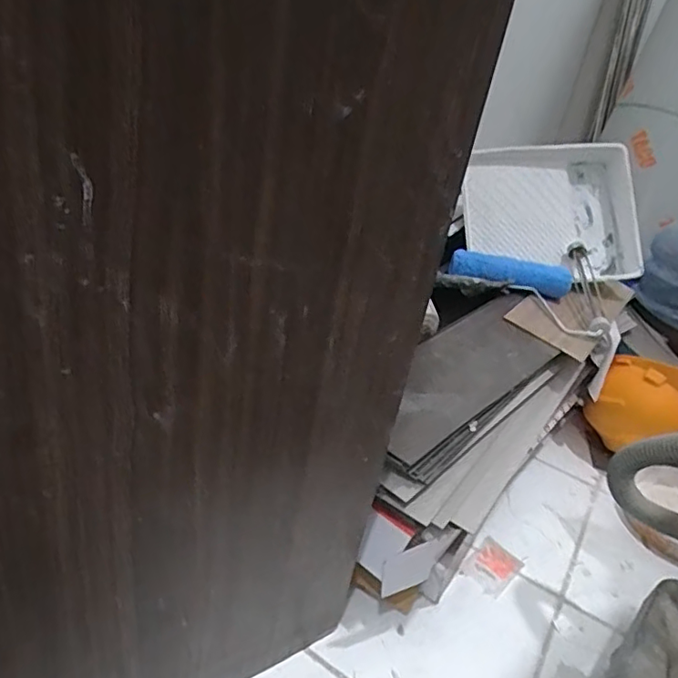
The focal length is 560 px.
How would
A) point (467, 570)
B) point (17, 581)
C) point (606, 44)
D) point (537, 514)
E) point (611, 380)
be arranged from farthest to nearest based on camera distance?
point (606, 44)
point (611, 380)
point (537, 514)
point (467, 570)
point (17, 581)

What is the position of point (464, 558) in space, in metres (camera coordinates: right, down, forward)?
(0.198, 0.346, 0.884)

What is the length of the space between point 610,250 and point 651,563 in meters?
0.67

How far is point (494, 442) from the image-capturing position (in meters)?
0.83

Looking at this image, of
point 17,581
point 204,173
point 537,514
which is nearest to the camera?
point 204,173

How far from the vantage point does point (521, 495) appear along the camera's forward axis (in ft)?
3.44

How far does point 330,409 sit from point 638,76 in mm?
1869

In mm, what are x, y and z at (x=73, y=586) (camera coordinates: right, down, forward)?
(-200, 186, 422)

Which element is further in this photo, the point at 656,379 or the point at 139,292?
the point at 656,379

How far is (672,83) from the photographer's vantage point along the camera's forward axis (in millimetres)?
1732

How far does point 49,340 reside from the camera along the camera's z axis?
1.050ft

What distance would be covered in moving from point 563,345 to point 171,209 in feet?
2.90

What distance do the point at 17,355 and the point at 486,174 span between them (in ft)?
3.67

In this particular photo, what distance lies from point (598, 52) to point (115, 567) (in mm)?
2500

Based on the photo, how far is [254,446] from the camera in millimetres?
460

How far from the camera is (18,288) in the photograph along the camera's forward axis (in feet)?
0.97

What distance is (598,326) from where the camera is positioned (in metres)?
1.05

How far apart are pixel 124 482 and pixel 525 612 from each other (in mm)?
668

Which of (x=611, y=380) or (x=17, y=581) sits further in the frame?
(x=611, y=380)

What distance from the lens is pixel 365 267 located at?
0.43 metres

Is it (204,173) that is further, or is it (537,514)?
(537,514)

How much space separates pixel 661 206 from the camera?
184.1 centimetres

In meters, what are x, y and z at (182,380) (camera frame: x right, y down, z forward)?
(-0.106, 0.028, 0.381)
